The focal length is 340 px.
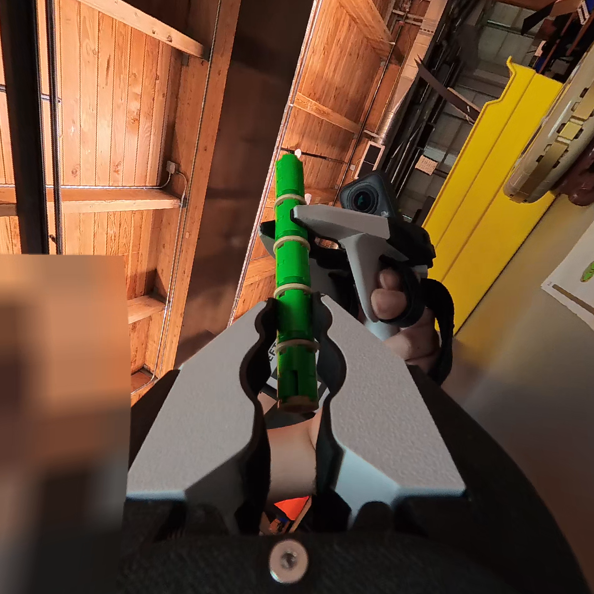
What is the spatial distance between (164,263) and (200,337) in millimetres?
1033

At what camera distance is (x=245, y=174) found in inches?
125.51

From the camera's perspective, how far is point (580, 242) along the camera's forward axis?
21.0 cm

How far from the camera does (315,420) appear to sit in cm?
42.2

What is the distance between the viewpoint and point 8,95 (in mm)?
1868

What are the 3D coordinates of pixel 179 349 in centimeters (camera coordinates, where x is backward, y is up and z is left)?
(-435.7, -71.1, 155.2)

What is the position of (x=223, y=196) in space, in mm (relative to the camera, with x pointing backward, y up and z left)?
(-3350, 958, 715)

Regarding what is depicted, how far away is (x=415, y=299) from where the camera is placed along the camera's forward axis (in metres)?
0.208

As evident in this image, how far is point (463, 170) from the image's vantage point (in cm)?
36.5

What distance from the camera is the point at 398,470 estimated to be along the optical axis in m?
0.064

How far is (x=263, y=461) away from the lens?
76mm

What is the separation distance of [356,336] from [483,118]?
0.337 metres

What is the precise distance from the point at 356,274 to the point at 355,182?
0.149 m

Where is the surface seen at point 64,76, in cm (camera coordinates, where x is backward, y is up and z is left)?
(-237.8, 145.4, 155.4)

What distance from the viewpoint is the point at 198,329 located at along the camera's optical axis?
4.196 metres

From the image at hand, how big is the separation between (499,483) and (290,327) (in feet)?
0.283

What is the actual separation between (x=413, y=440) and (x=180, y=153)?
3790mm

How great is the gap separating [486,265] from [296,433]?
0.311 m
